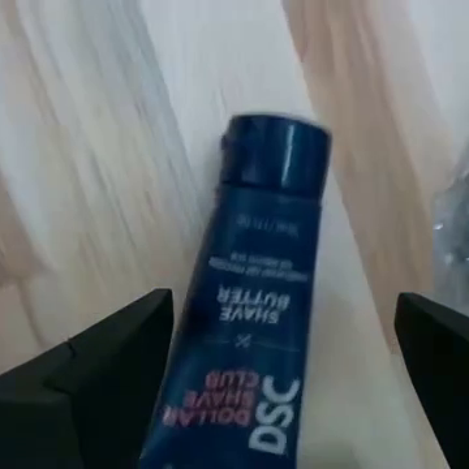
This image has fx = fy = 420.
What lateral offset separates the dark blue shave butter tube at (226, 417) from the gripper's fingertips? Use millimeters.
Left by 15 mm.
